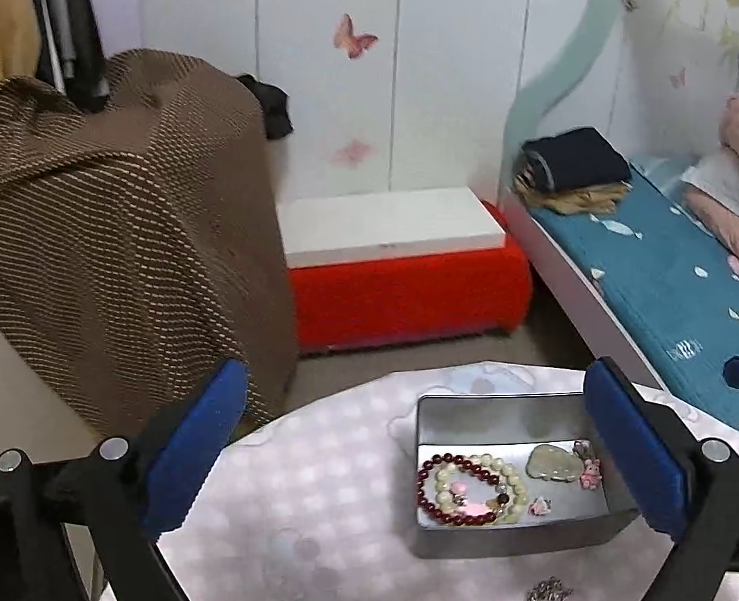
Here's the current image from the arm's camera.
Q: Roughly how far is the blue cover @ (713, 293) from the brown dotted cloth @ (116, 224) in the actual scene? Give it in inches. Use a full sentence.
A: As the crow flies, the blue cover @ (713, 293) to the brown dotted cloth @ (116, 224) is 48.4 in.
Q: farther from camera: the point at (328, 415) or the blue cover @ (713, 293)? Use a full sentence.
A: Of the point at (328, 415) and the blue cover @ (713, 293), the camera is farther from the blue cover @ (713, 293).
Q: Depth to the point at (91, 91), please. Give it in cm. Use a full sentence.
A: The camera sees the point at (91, 91) at a depth of 82.2 cm.
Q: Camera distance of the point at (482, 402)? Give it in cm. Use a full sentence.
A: The camera sees the point at (482, 402) at a depth of 26.7 cm.
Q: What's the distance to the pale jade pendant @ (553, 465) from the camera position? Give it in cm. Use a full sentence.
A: The camera is separated from the pale jade pendant @ (553, 465) by 28.1 cm.
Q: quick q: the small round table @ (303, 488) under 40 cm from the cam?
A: yes
